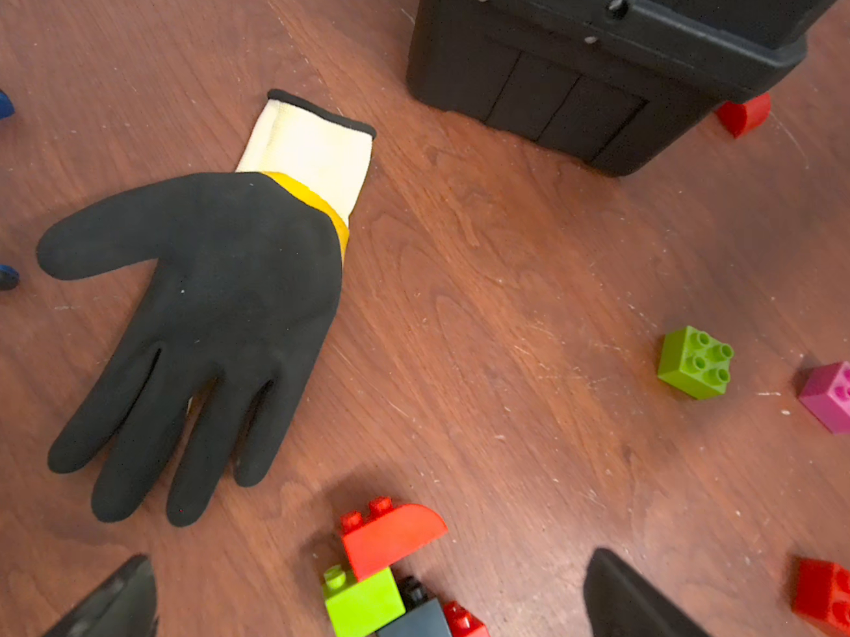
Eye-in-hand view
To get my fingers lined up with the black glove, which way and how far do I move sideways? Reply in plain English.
Just about 3.3 in to the left.
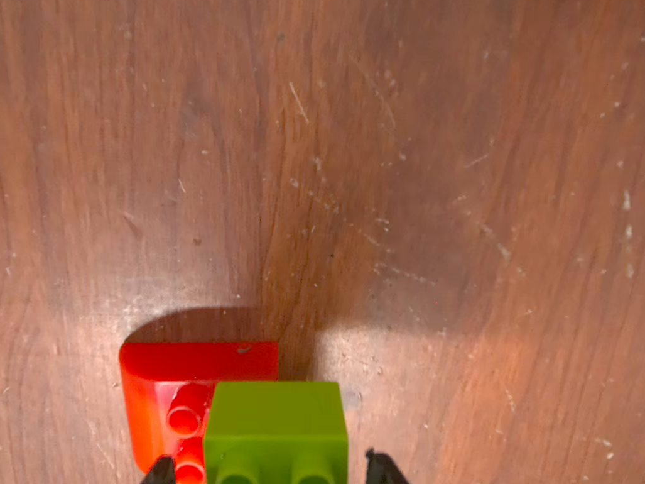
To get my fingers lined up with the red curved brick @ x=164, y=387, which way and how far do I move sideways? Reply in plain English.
Just about 1.2 in to the left.
